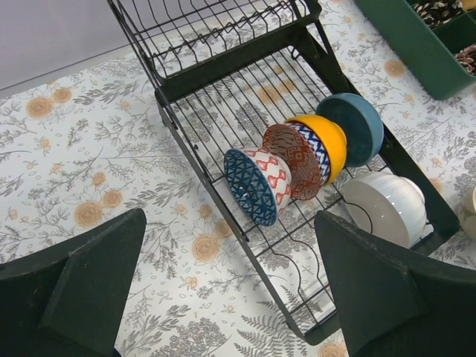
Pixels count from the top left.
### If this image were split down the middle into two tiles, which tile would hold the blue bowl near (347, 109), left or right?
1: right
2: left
1

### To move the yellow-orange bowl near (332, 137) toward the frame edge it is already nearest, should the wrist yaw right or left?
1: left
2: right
1

